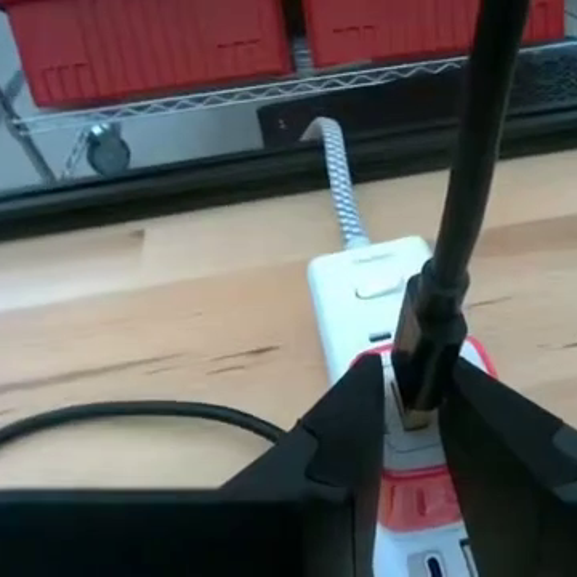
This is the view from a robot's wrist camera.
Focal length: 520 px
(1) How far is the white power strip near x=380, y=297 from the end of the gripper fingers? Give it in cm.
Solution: About 5.4 cm.
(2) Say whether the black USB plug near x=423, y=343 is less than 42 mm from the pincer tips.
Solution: Yep.
